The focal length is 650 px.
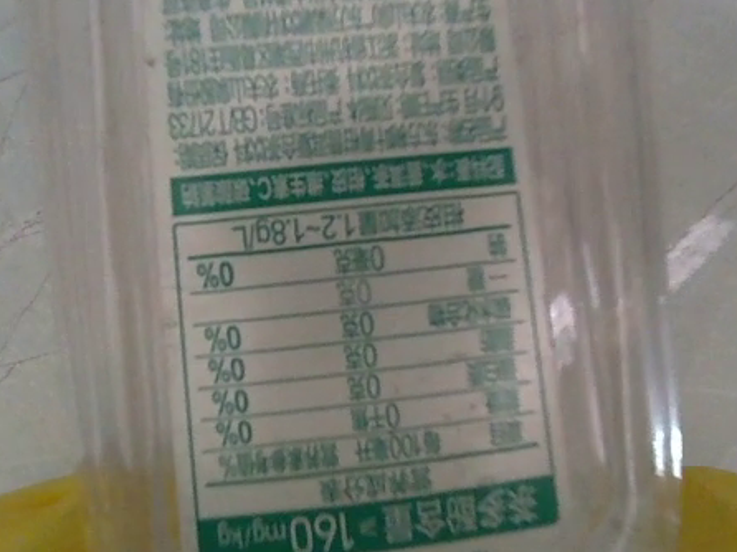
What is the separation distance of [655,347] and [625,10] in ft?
0.188

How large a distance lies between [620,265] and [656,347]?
1.6 cm

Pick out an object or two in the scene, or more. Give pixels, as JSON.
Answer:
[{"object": "green-white label", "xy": [356, 273]}]

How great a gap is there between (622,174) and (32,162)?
0.097m

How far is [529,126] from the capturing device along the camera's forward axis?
10.7 cm

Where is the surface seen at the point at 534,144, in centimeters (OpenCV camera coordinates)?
(2.8, -2.2, 10.7)

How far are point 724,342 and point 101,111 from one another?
0.366 ft

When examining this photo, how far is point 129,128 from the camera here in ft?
0.344

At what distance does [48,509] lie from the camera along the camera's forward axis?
0.079 metres

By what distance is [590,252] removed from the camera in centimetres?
10.8

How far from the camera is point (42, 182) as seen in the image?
10.5 centimetres

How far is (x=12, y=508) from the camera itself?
0.080m

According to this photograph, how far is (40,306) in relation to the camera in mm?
107

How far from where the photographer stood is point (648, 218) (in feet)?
0.355

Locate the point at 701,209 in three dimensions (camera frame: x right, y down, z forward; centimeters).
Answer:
(5.7, -1.2, 10.8)
